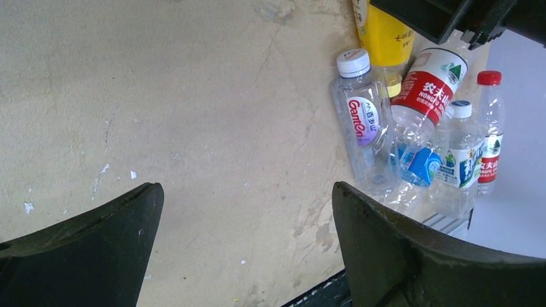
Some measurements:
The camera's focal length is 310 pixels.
If the yellow-labelled bottle seen at <385, 35> switched sides relative to the gripper, would it end up on the camera's left?
=> Yes.
A card covers exactly one half of the image, left or right. Which half must it be if the yellow-labelled bottle seen at <385, 35> is showing?
=> Left.
